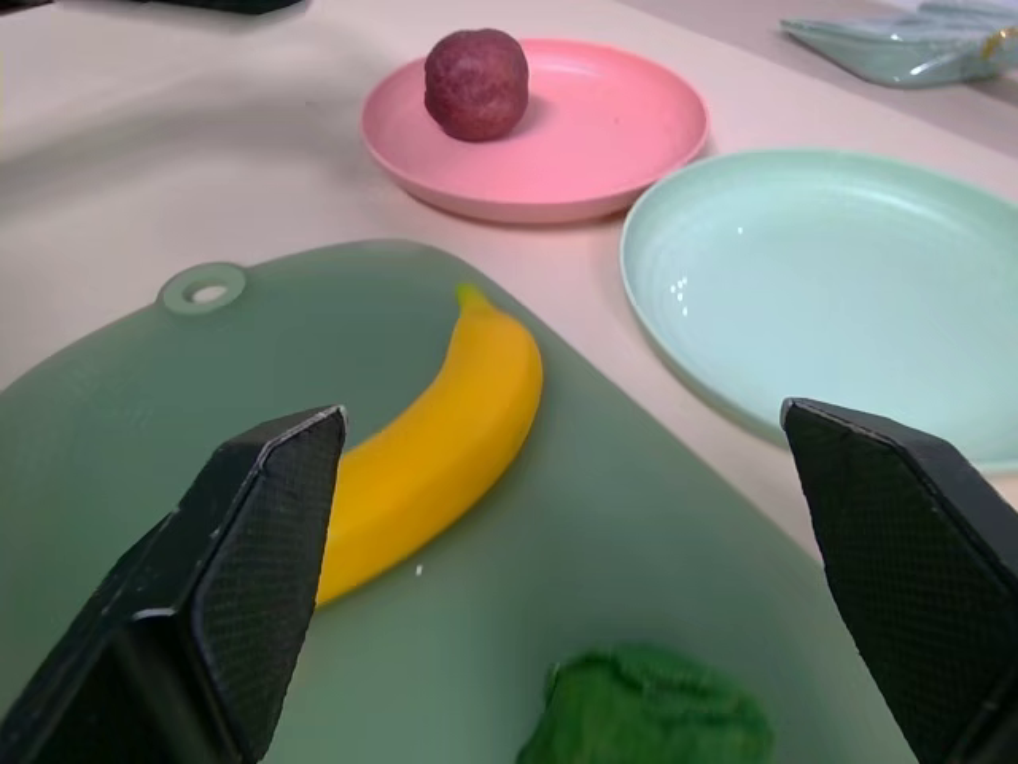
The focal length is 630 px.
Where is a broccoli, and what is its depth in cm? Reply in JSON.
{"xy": [646, 705], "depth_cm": 11.9}
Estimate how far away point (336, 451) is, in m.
0.095
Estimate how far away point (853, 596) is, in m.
0.080
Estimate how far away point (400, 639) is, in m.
0.172
